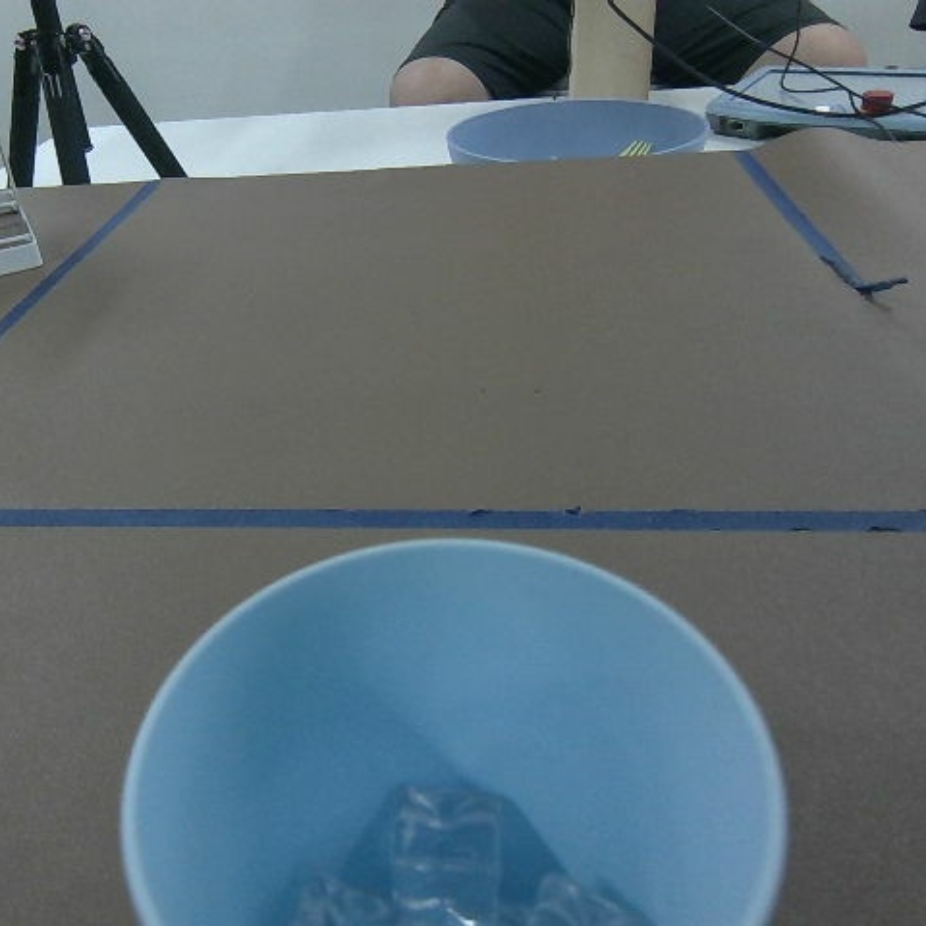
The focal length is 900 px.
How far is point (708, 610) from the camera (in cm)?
24.4
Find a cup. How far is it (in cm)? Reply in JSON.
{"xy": [452, 734], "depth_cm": 15.6}
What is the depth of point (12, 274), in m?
0.511
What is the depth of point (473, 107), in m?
1.181
